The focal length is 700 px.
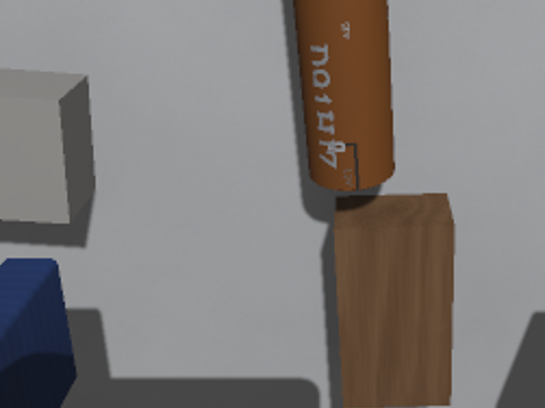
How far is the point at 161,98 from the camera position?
156 millimetres

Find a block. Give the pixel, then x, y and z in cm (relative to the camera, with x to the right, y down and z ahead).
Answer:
(396,298), at (2.8, 2.1, 15.7)

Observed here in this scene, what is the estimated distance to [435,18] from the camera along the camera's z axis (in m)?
0.14

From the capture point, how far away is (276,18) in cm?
14.4

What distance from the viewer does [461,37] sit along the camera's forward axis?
5.55 inches

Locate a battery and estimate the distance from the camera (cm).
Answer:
(341, 9), 12.3 cm

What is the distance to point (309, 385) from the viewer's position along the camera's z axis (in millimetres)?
191
